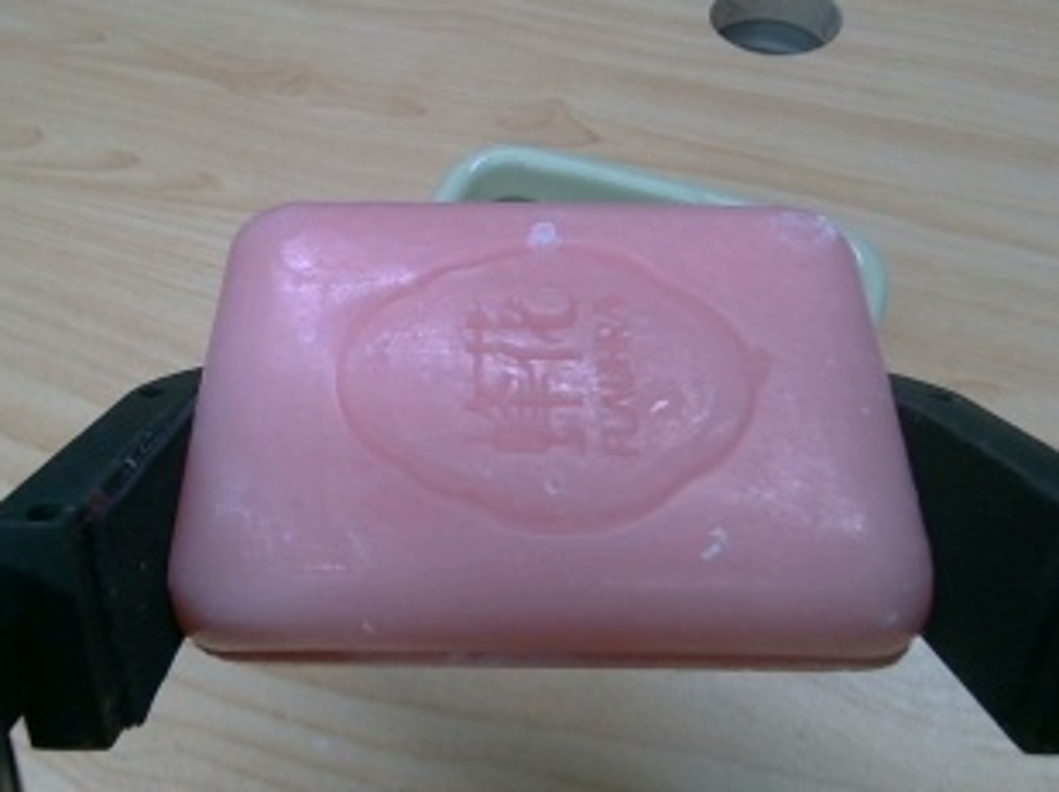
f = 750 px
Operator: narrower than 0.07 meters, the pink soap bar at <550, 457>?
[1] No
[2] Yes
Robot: 2
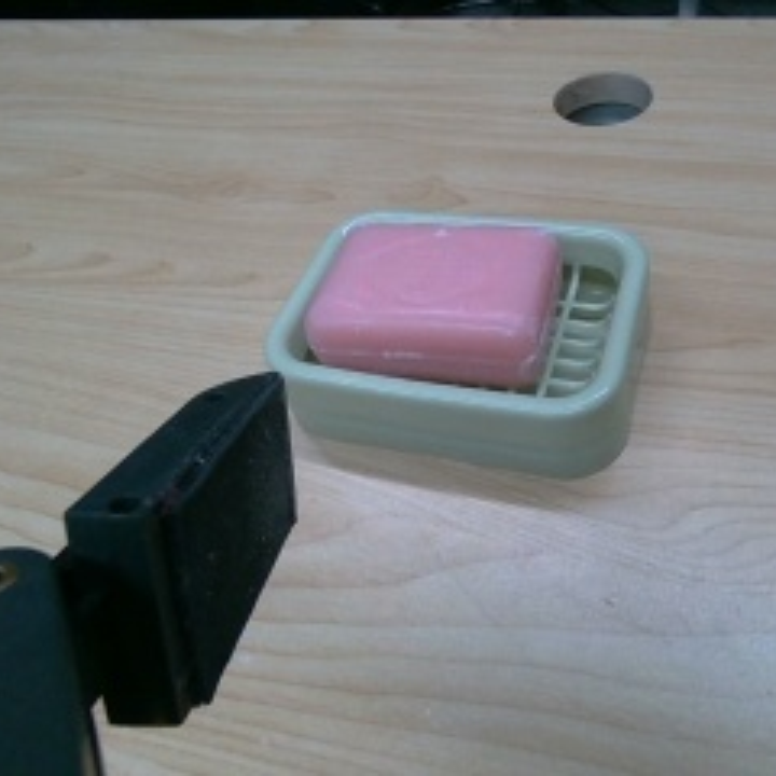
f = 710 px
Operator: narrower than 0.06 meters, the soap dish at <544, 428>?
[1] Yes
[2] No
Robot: 2
